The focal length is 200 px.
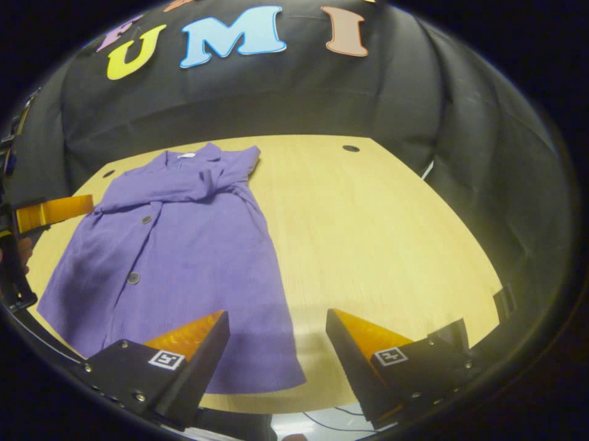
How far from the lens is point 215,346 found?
9.6 centimetres

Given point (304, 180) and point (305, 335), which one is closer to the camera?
point (305, 335)

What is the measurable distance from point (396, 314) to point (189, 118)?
2.626ft

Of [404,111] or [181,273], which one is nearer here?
[181,273]

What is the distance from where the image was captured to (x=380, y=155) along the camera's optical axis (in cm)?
54.7

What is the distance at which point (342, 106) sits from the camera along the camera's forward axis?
1.882 feet

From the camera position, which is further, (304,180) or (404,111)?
(404,111)

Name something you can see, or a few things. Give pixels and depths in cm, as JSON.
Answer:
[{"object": "wooden table", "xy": [375, 226], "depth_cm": 30.8}, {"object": "purple buttoned garment", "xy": [172, 245], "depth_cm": 25.2}]

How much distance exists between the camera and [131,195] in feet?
1.054

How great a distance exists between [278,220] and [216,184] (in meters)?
0.155

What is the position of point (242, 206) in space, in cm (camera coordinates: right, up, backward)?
(-8.9, 2.7, -32.5)

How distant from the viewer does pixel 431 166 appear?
0.629m

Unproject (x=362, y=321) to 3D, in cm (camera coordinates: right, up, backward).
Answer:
(5.1, -8.1, -11.8)

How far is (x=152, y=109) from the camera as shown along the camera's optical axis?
464 millimetres

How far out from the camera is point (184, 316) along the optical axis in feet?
0.574

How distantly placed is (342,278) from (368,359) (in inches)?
6.54

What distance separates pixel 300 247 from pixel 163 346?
0.220 meters

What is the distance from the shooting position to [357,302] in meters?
0.210
